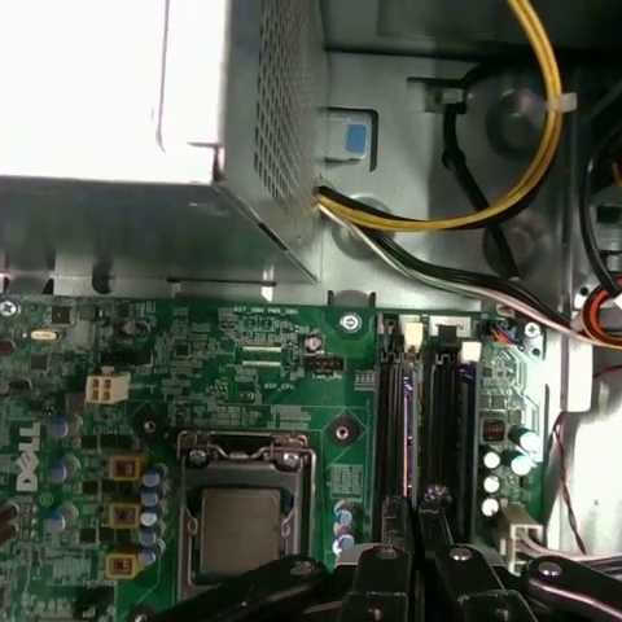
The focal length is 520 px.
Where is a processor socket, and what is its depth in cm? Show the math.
Pixel: (242, 525)
Edge pixels: (181, 515), (313, 514)
Span in the image = sqrt((313 - 181)**2 + (515 - 514)**2) = 132 px
Actual span ~ 5.0 cm
Depth = focal length * actual span / span in the image = 520 * 5.0 / 132 = 19.7 cm
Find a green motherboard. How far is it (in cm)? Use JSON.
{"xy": [230, 364], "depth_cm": 20.1}
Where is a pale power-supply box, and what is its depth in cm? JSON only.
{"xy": [100, 91], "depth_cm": 6.2}
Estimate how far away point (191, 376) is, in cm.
20.1
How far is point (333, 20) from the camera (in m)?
0.195
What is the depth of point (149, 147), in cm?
6.2
